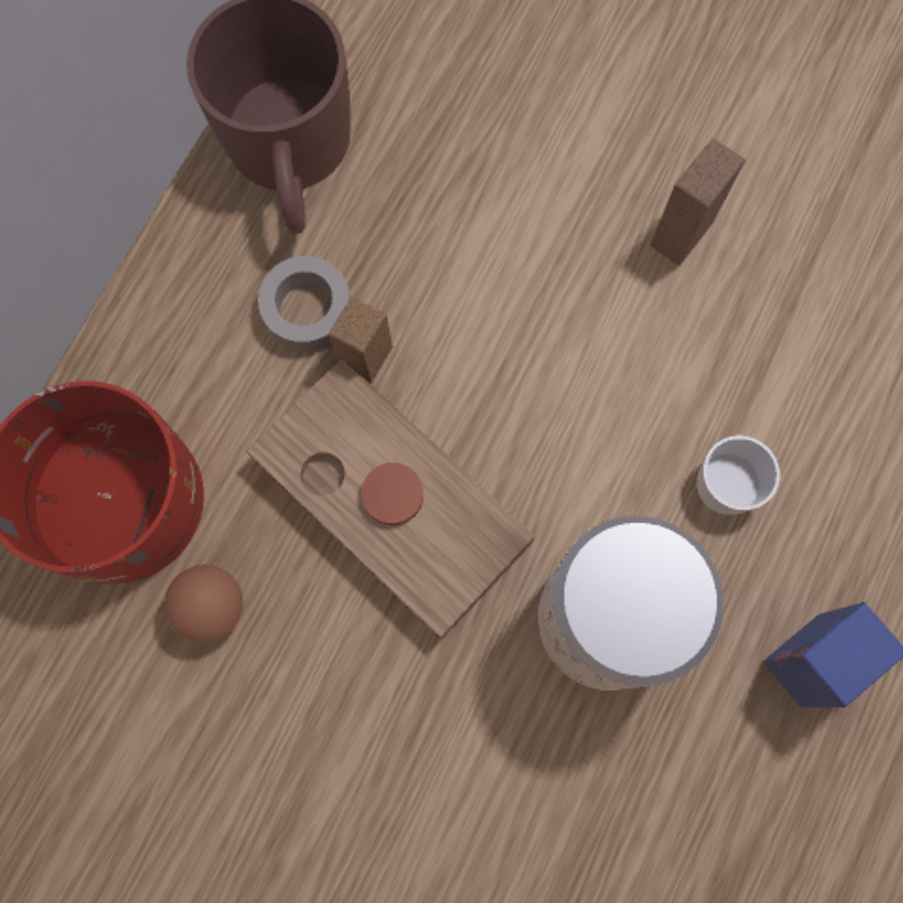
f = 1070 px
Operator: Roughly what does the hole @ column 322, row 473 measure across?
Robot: Approximately 2 centimetres.
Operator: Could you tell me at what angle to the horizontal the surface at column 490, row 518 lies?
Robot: Approximately 0 degrees.
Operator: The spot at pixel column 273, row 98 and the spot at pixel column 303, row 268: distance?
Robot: Approximately 12 centimetres.
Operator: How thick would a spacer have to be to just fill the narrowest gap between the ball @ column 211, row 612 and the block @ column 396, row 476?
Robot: Approximately 5 centimetres.
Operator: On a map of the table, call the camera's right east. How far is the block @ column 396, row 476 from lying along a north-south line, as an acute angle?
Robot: Approximately 44 degrees.
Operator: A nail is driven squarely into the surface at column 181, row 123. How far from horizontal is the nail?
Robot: Approximately 0 degrees.
